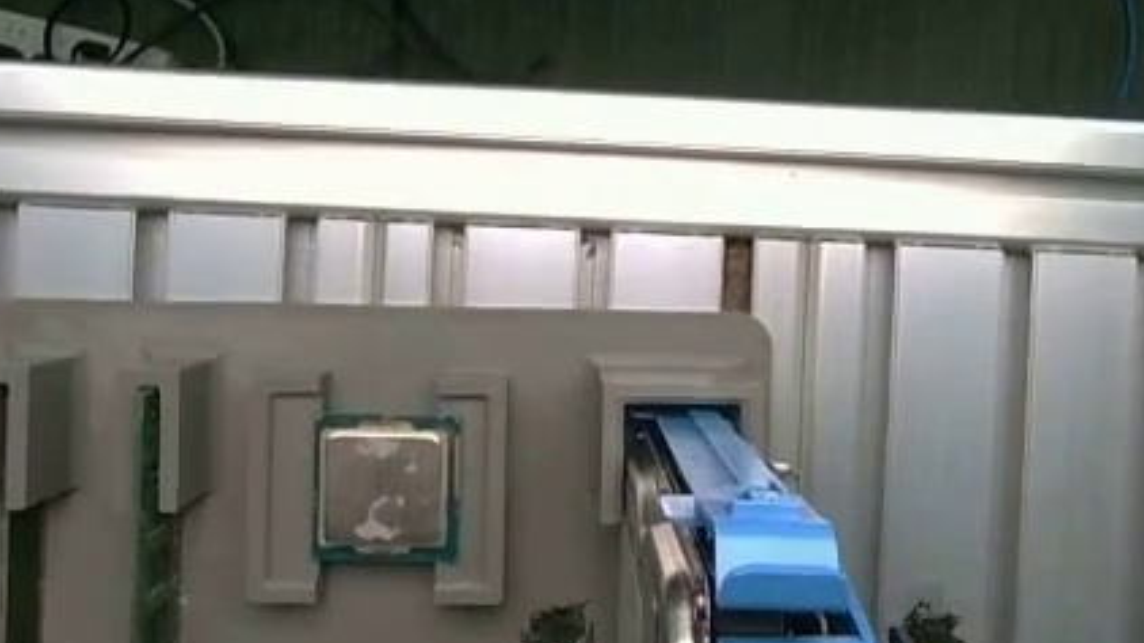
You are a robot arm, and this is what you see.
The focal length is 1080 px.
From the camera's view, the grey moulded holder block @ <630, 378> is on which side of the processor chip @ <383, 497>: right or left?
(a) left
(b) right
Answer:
b
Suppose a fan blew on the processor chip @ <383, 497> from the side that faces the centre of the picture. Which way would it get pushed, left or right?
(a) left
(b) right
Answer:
a
